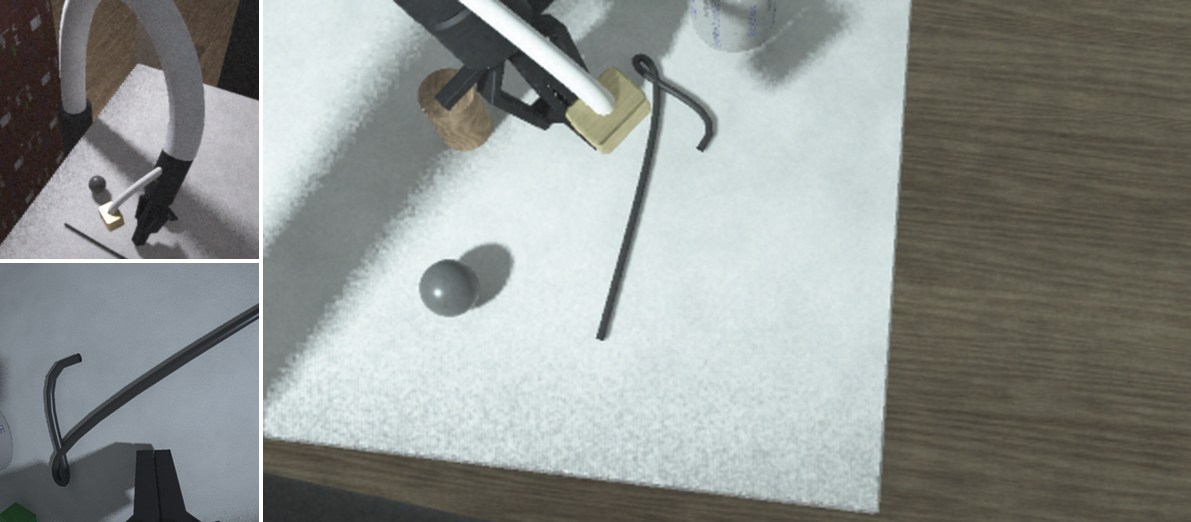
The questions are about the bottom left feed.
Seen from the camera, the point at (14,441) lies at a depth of 0.141 metres.
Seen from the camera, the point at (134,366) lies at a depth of 0.114 metres.
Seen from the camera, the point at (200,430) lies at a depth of 0.108 metres.
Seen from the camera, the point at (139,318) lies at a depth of 0.111 metres.
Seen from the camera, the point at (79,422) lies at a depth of 0.125 metres.
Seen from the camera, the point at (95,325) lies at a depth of 0.118 metres.
